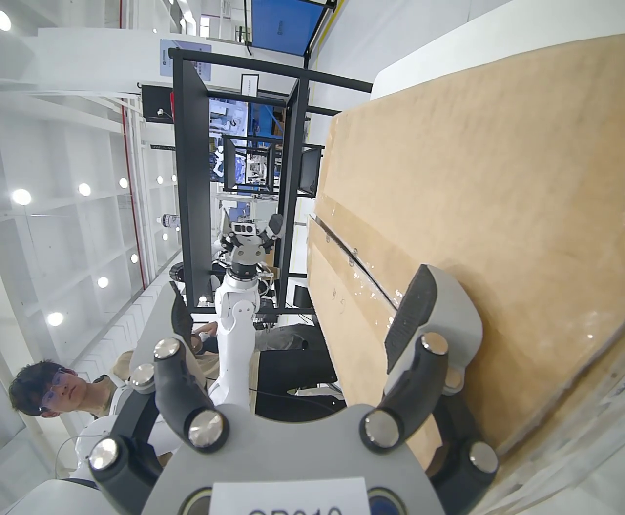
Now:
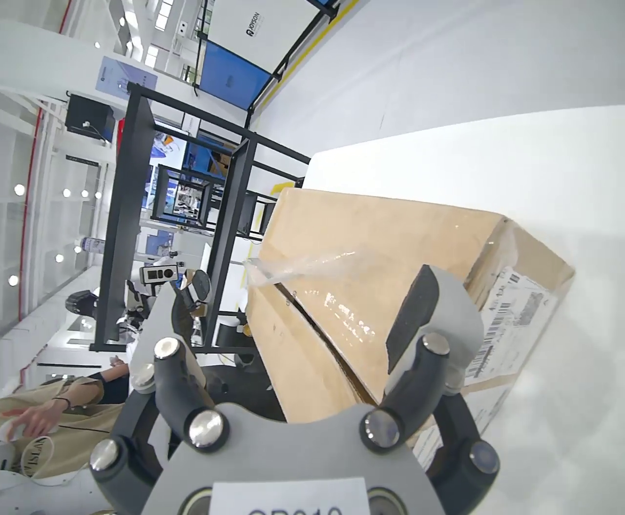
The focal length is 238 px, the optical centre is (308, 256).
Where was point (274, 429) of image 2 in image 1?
on the gripper
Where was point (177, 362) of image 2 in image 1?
on the gripper
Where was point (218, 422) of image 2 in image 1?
on the gripper
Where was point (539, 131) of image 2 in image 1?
out of view
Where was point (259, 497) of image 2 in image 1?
on the gripper
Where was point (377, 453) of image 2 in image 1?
on the gripper
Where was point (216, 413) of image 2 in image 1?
on the gripper
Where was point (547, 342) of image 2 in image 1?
out of view
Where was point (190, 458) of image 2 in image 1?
on the gripper
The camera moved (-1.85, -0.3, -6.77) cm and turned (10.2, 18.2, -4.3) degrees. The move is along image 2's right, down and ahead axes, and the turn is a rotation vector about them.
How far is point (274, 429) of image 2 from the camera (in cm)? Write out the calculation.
Same point in image 1: it moves with the camera, so can't triangulate
Estimated depth ≈ 6.0 cm
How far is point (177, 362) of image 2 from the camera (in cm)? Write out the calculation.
Same point in image 1: it moves with the camera, so can't triangulate
Estimated depth ≈ 7.1 cm
